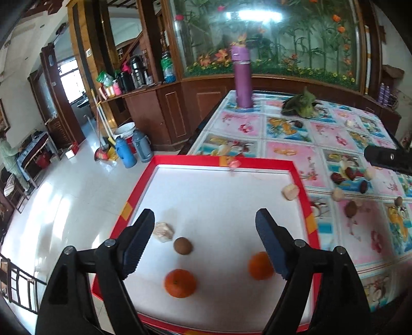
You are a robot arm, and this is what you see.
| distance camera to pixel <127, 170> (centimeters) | 162 |
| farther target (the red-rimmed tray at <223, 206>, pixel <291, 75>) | pixel <291, 75> |
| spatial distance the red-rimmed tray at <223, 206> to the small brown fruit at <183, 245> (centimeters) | 9 |
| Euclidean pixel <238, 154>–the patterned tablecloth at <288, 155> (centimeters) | 11 |
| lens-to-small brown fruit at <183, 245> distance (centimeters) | 17 |
